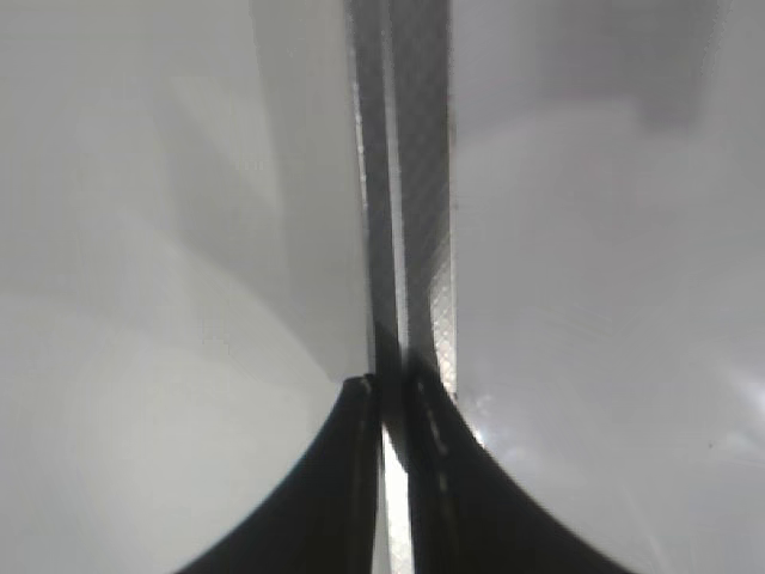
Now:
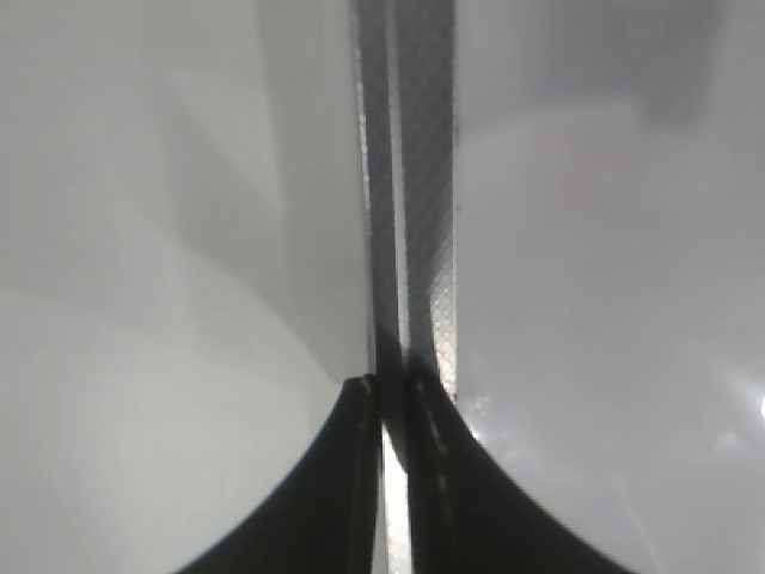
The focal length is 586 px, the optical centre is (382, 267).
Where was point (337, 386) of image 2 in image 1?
[337, 386]
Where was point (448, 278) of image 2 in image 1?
[447, 276]
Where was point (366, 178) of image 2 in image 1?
[363, 178]
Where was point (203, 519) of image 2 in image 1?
[207, 518]
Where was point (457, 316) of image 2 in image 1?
[456, 315]
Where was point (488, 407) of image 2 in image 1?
[488, 406]
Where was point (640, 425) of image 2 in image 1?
[642, 423]
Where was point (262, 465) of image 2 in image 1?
[264, 464]
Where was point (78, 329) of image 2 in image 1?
[81, 330]
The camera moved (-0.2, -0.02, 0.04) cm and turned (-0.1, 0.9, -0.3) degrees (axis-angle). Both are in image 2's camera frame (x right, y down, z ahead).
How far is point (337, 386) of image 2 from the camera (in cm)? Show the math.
Match in image 1: (337, 386)
Lens distortion: small
With the camera's turn undone = (337, 386) rotated by (0.1, -0.9, 0.3) degrees = (327, 385)
Shift in x = 327 - 337 = -10 px
Pixels from centre = 327 - 382 = -55 px
Depth = (focal length * move right - pixels from centre * move ahead) / shift = (586 * (-0.2) - (-55) * 0.04) / (-10) = (-117.2 - (-2.2)) / (-10) = -115 / (-10) = 11.5 cm
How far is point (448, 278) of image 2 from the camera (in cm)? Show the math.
Match in image 1: (447, 276)
Lens distortion: small
With the camera's turn undone = (447, 276) rotated by (0.1, -0.9, 0.3) degrees = (438, 275)
Shift in x = 438 - 448 = -10 px
Pixels from centre = 438 - 382 = 56 px
Depth = (focal length * move right - pixels from centre * move ahead) / shift = (586 * (-0.2) - 56 * 0.04) / (-10) = (-117.2 - 2.24) / (-10) = -119.44 / (-10) = 11.9 cm
